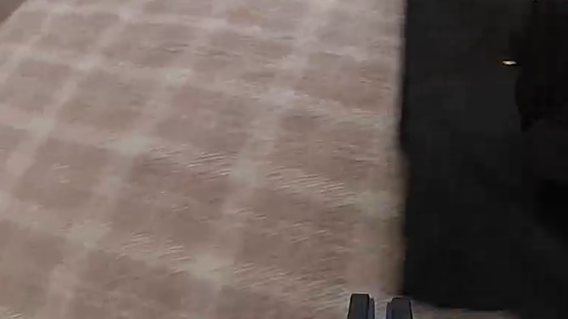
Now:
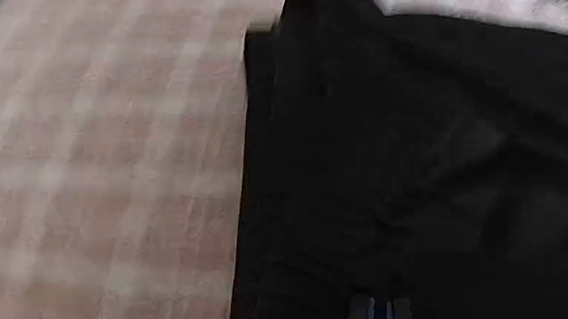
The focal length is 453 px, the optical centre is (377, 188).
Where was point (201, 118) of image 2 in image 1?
[346, 19]
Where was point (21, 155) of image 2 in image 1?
[175, 12]
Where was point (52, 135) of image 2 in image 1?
[208, 4]
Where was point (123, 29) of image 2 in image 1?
out of view
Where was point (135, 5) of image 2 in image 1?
out of view
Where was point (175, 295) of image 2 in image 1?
[325, 123]
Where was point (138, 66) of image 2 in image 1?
out of view
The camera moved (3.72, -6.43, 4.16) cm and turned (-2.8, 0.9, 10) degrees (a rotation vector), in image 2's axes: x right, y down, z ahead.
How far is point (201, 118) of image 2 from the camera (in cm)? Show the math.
In image 1: (346, 19)
Lens distortion: too large to triangulate
Depth by eye ≈ 17.4 cm
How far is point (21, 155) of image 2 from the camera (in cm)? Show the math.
In image 1: (175, 12)
Lens distortion: too large to triangulate
Depth by eye ≈ 15.3 cm
